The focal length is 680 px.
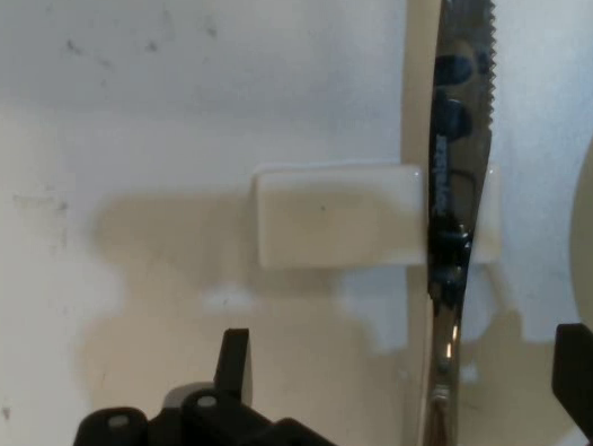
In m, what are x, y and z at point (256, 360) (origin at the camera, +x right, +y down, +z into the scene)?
(-0.014, 0.047, 0.234)

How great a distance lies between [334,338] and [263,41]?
102 millimetres

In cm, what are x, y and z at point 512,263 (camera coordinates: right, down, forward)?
(7.0, 1.3, 22.5)

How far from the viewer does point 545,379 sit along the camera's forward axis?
227mm

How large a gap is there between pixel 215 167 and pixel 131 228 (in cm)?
3.6

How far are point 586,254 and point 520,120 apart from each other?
0.048 metres

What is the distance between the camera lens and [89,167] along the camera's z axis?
23.3cm

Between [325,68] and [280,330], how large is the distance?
0.089 meters

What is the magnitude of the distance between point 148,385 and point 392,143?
0.389ft

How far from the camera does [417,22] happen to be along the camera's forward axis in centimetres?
22.1

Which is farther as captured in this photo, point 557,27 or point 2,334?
point 2,334

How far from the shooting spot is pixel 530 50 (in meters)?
0.219

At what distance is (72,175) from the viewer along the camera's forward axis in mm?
234

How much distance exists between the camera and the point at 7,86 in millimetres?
233

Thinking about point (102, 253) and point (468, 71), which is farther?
point (102, 253)

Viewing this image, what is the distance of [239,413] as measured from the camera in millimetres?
122

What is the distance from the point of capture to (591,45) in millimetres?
217

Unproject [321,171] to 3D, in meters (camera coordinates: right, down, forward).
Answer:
(0.008, -0.017, 0.217)

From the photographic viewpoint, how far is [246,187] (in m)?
0.230

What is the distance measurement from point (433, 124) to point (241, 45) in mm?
68

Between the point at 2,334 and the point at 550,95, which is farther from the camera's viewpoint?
the point at 2,334
